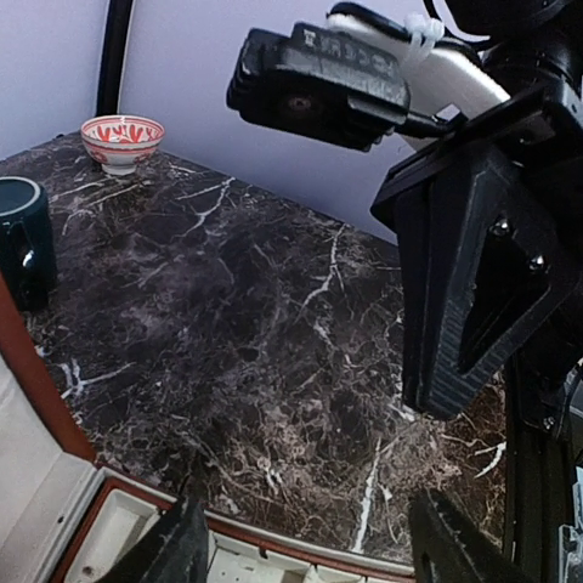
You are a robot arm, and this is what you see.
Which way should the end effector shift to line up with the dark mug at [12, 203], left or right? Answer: left
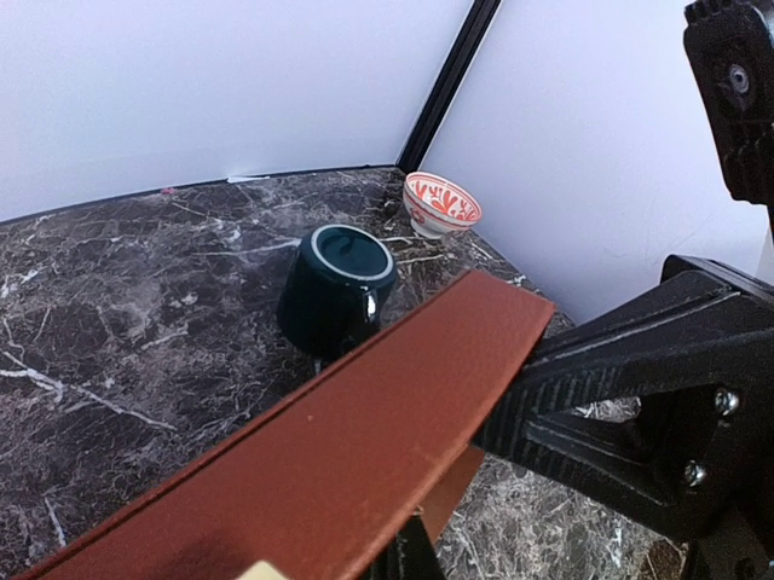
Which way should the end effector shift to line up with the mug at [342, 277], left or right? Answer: left
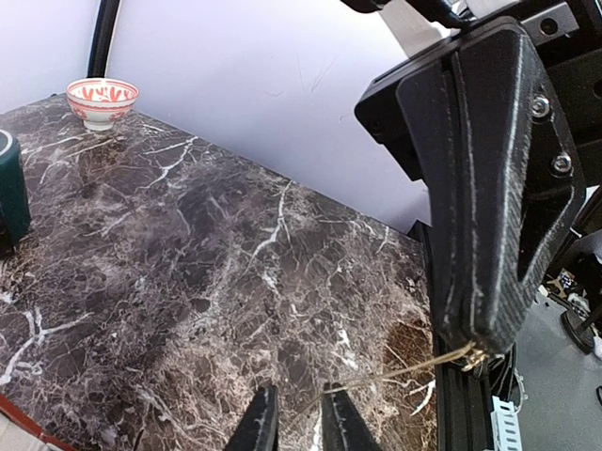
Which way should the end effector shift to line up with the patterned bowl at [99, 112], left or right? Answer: left
